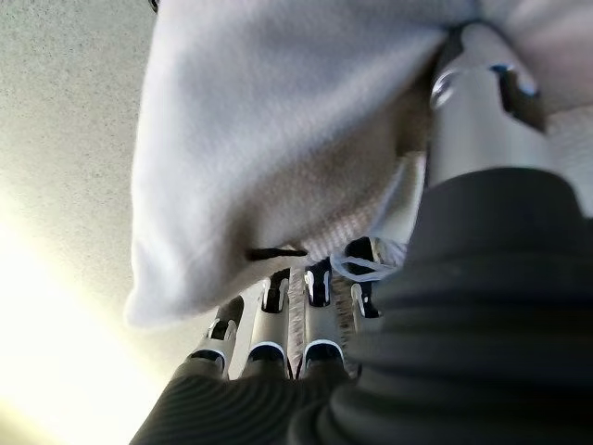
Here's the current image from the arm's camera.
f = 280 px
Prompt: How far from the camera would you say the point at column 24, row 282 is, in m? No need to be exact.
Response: about 0.50 metres

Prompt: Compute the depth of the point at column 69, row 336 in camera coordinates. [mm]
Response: about 574 millimetres

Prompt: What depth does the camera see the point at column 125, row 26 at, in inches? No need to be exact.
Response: about 12 inches

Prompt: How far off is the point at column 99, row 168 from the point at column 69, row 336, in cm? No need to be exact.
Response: about 40 centimetres

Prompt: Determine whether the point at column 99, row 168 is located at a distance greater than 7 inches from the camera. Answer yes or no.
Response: yes

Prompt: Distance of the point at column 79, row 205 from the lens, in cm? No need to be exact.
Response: about 43 centimetres

